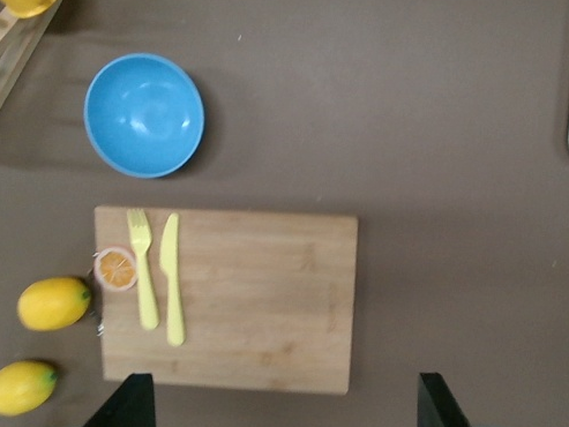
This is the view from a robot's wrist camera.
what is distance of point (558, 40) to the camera 0.493 metres
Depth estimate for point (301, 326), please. 0.575 metres
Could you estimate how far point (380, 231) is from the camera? 0.553 metres
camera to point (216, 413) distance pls 0.622 metres
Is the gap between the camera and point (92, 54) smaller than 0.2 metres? no
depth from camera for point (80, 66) 0.561 metres
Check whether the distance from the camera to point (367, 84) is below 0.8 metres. yes
